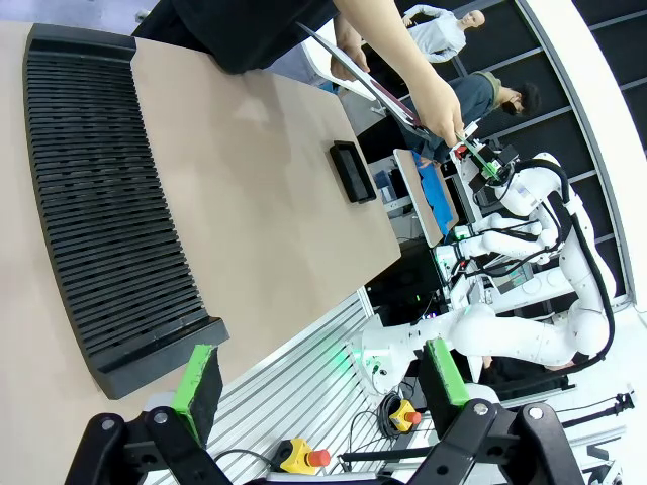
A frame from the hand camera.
I'm trying to tell which is farther from the camera, the PCB seen at x=474, y=152 or point x=454, y=318.
[1] the PCB seen at x=474, y=152
[2] point x=454, y=318
2
distance the PCB seen at x=474, y=152 and point x=476, y=372
[1] 1.8 meters
[2] 2.6 meters
[3] 0.9 meters
[4] 1.3 meters
1
If I'm looking through this camera, how far away is point x=429, y=228?
[1] 1.2 meters
[2] 0.7 meters
[3] 3.7 meters
[4] 2.1 meters
4
distance from camera to point x=623, y=268?
[1] 11.8 meters
[2] 3.7 meters
[3] 21.0 meters
[4] 6.6 meters
2
From the camera's viewpoint, is point x=73, y=369 closer in than point x=590, y=13?
[1] No
[2] Yes
2
What's the spatial distance between point x=590, y=13 and point x=63, y=100?
[1] 5.1 meters
[2] 3.1 meters
[3] 8.5 meters
1
